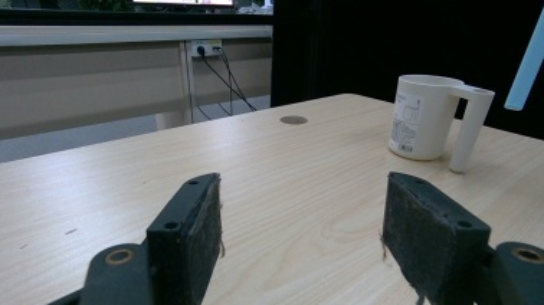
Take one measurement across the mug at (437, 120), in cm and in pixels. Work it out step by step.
Actual size ≈ 10.0 cm
Edge pixels: (393, 108), (479, 132)
Size in pixels = √((479 - 393)² + (132 - 108)²) = 89 px
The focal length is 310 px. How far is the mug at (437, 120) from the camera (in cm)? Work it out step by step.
Distance from the camera = focal length · actual size / size in pixels = 310 · 10.0 / 89 = 34.8 cm
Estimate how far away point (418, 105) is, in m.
0.369
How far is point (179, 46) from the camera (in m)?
1.523
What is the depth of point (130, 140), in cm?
45.0
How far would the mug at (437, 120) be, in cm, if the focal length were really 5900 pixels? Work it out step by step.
Distance from the camera = focal length · actual size / size in pixels = 5900 · 10.0 / 89 = 662.9 cm
